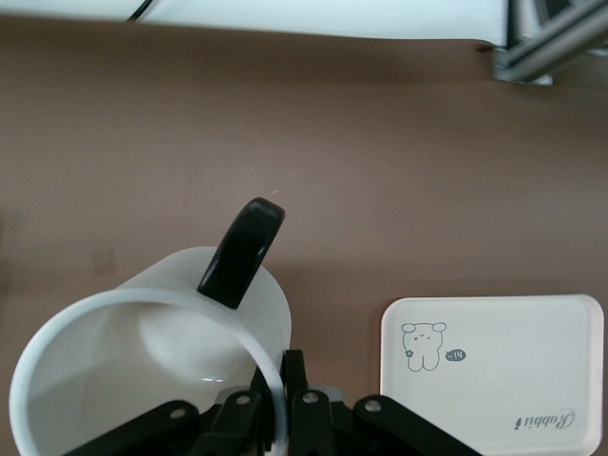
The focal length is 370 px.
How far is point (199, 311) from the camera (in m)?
0.124
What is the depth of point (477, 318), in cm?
47.6
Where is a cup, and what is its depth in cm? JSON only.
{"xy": [144, 344], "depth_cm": 19.2}
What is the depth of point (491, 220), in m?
0.480
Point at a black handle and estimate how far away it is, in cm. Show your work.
Location: (243, 247)
Opposite edges: (222, 240), (261, 261)
Span in the image = sqrt((261 - 222)**2 + (261 - 240)**2) = 44 px
Physical span ~ 1.7 cm
Distance = focal length * physical span / span in the image = 370 * 1.7 / 44 = 14.3 cm
